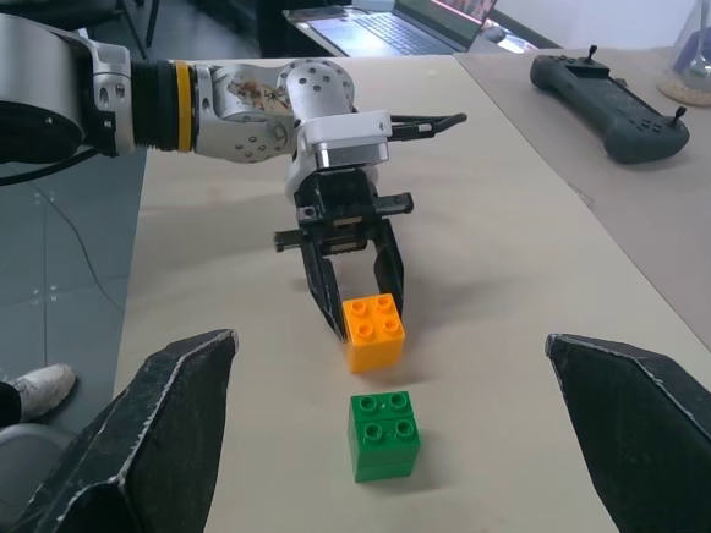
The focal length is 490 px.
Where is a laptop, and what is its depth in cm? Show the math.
Pixel: (420, 27)
Endpoints: (316, 30), (481, 25)
Span in the image = sqrt((481 - 316)^2 + (30 - 25)^2) = 165 px
Real span ≈ 37.9 cm
Distance = focal length * real span / span in the image = 490 * 37.9 / 165 = 112.6 cm
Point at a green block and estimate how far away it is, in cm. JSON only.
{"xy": [382, 424], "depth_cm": 23.5}
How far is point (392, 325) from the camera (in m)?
0.276
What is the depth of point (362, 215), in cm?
29.9
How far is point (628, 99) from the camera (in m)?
0.543
